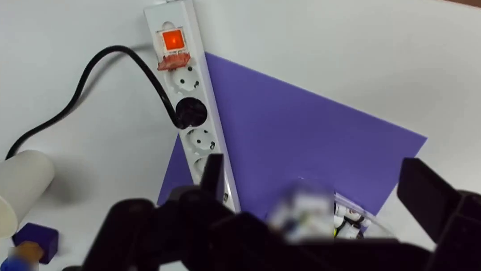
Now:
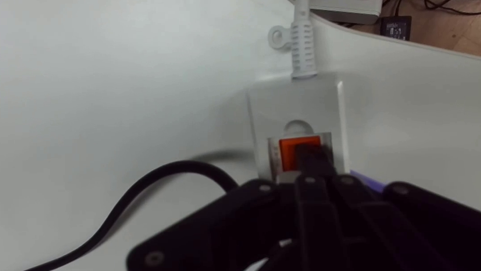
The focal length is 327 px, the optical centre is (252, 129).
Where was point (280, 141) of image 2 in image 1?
[163, 33]
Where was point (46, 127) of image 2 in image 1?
[37, 37]
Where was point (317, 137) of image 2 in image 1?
[179, 30]
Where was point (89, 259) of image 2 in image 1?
[72, 117]
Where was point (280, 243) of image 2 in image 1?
on the gripper
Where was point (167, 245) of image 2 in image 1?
on the gripper
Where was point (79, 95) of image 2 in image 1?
[55, 17]
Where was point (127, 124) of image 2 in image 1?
[85, 33]
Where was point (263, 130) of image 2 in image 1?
[152, 27]
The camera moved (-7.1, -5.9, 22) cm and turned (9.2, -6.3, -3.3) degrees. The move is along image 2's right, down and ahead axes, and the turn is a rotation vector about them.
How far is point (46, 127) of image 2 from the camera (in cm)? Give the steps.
In image 1: (37, 37)
Lens distortion: small
Without the rotation = (37, 37) rotated by (-9.2, 6.3, 3.3) degrees = (95, 85)
Parallax in x = 95 - 46 = 49 px
Pixels from centre = 95 - 252 = -157 px
Depth = (focal length * move right - pixels from centre * move ahead) / parallax = (327 * (-7.1) - (-157) * 22) / 49 = (-2321.7 - (-3454)) / 49 = 1132.3 / 49 = 23.1 cm
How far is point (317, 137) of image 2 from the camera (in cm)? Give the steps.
In image 1: (179, 30)
Lens distortion: small
Without the rotation = (179, 30) rotated by (-9.2, 6.3, 3.3) degrees = (222, 84)
Parallax in x = 222 - 317 = -95 px
Pixels from centre = 222 - 252 = -30 px
Depth = (focal length * move right - pixels from centre * move ahead) / parallax = (327 * (-7.1) - (-30) * 22) / (-95) = (-2321.7 - (-660)) / (-95) = -1661.7 / (-95) = 17.5 cm
